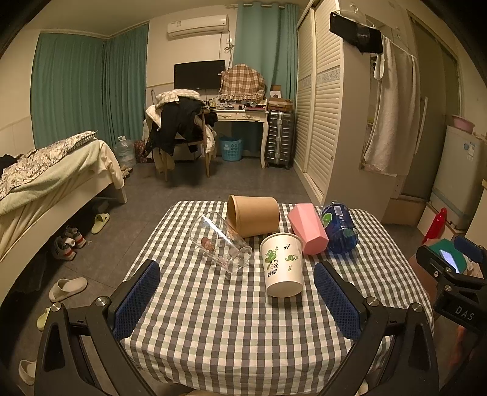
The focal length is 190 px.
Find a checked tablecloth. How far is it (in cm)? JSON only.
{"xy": [243, 319], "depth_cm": 22.6}
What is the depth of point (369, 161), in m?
1.002
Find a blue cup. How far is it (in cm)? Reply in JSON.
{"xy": [339, 228], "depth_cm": 31.0}
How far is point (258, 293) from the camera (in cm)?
26.5
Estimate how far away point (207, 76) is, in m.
2.099
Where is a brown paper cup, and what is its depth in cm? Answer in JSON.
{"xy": [254, 214], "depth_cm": 34.0}
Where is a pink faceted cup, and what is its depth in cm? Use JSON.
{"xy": [307, 228], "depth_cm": 32.9}
